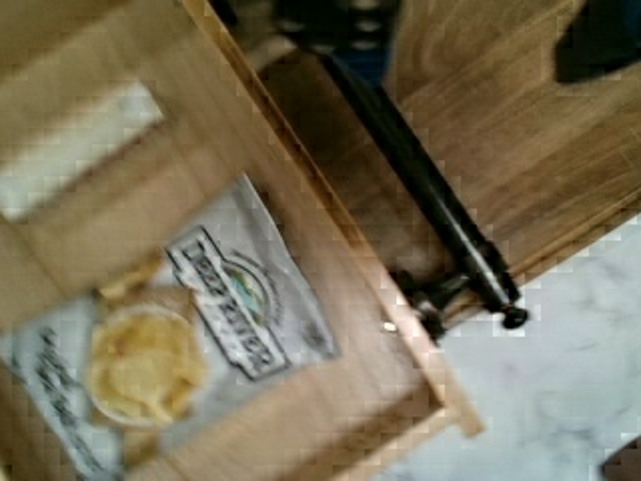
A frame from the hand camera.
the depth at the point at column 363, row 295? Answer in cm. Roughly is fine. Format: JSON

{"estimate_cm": 41}

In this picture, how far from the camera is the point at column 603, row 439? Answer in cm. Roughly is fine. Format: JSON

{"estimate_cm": 41}

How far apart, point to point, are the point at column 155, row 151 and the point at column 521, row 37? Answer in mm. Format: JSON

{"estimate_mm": 262}

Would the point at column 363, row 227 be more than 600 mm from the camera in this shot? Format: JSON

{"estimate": false}

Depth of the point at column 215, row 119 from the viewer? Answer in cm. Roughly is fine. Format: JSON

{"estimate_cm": 42}

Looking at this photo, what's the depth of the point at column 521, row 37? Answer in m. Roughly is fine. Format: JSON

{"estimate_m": 0.42}

